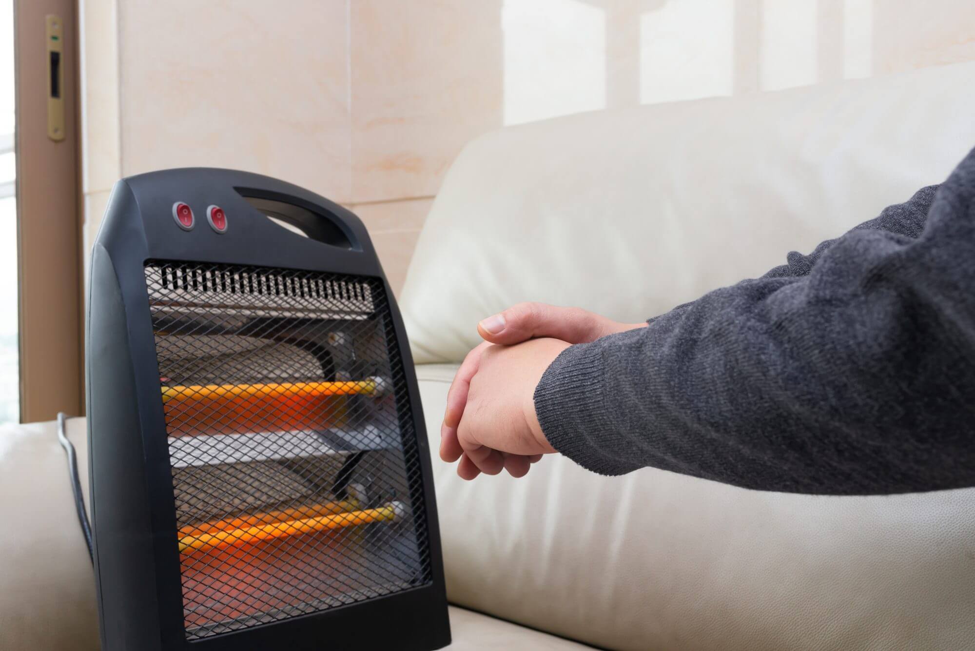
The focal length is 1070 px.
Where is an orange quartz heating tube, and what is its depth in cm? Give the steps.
Pixel: (288, 527)
Opposite edges: (179, 545), (401, 510)
Size in the image = sqrt((401 - 179)**2 + (545 - 510)**2) = 225 px
Actual size ~ 17.2 cm
Distance = focal length * actual size / size in the image = 1070 * 17.2 / 225 = 81.8 cm
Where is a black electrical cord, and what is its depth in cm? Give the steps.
Pixel: (75, 482)
Opposite edges: (59, 411), (92, 563)
Size in the image = sqrt((92 - 59)**2 + (563 - 411)**2) = 156 px
Actual size ~ 14.1 cm
Distance = focal length * actual size / size in the image = 1070 * 14.1 / 156 = 96.7 cm
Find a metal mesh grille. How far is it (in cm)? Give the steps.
Pixel: (285, 443)
Opposite edges: (253, 267), (315, 609)
Size in the image = sqrt((315 - 253)**2 + (609 - 267)**2) = 348 px
Actual size ~ 27.2 cm
Distance = focal length * actual size / size in the image = 1070 * 27.2 / 348 = 83.6 cm
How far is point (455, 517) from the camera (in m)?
1.107
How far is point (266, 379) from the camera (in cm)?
83.6
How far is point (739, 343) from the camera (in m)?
0.531
